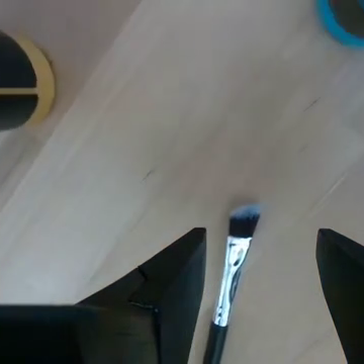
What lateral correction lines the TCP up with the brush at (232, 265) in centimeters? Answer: left by 0.9
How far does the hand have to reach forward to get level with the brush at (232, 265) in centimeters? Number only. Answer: 1.8
